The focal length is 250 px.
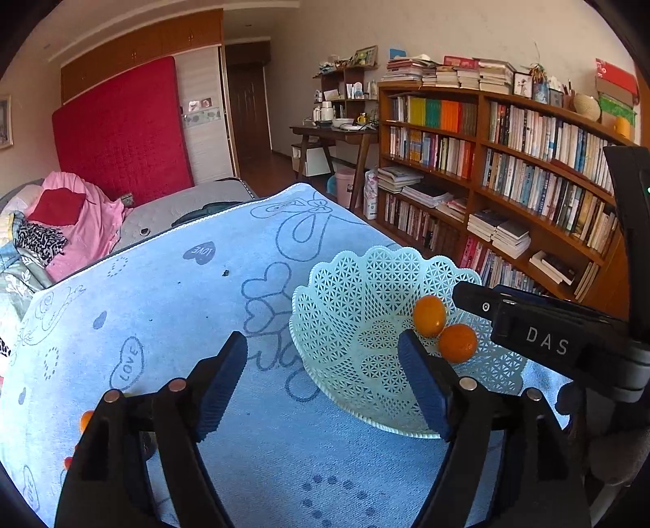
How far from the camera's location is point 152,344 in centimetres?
24.5

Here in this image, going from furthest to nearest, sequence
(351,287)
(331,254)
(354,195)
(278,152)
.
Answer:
(278,152), (354,195), (331,254), (351,287)

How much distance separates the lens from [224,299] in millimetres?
306

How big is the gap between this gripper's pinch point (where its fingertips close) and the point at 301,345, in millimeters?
46

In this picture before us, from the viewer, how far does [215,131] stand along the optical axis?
8.802 feet

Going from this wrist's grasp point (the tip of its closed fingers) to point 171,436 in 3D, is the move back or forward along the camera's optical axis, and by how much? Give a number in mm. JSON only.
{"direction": "back", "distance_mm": 82}

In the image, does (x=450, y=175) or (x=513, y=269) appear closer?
(x=513, y=269)

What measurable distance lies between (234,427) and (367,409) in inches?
4.72

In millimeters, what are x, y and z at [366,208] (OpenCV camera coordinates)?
(362, -487, 2002)

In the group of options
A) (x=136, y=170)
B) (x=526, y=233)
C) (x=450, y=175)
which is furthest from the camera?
(x=136, y=170)

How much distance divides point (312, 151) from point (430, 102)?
166.3 cm

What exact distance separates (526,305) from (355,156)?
2.586m

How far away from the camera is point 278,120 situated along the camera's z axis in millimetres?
4109

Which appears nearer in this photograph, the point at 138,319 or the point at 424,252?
the point at 138,319

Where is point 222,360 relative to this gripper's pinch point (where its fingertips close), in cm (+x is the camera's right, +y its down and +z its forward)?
(-3.9, 0.1, -4.3)

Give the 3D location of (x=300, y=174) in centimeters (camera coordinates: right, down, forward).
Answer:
(-26.9, -112.1, 283.4)

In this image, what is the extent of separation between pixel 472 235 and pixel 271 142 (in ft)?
15.974

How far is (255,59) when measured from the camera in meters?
3.454

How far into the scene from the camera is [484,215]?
3.720 feet

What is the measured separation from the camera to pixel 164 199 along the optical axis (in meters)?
1.789

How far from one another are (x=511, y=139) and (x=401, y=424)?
1.303m

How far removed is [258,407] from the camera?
19.3 cm

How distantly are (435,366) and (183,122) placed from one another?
3445 mm

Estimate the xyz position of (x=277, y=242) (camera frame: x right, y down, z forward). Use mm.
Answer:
(-73, -41, 397)

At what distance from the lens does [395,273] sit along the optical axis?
283mm

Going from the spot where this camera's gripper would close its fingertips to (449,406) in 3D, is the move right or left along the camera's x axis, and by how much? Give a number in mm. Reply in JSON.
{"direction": "right", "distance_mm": 41}

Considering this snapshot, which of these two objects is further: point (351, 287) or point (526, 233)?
point (526, 233)
